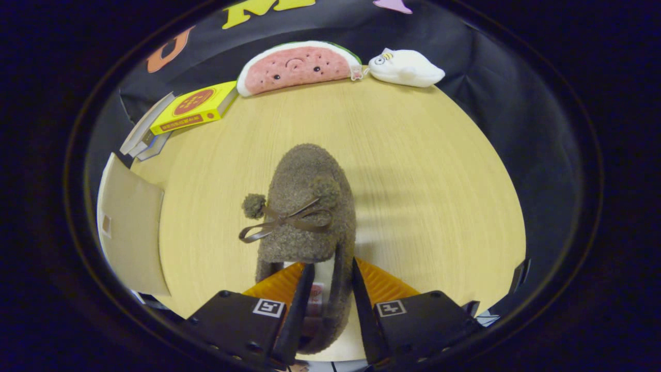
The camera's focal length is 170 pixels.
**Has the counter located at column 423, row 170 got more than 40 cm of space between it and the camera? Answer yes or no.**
No.

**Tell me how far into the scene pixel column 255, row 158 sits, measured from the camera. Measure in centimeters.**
22.5 cm.

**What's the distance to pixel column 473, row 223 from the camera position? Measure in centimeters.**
16.3 cm.

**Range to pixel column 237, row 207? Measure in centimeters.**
18.8 cm.

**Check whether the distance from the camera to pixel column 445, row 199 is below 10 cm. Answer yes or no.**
No.

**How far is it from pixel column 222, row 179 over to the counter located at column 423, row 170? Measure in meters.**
0.292 m.

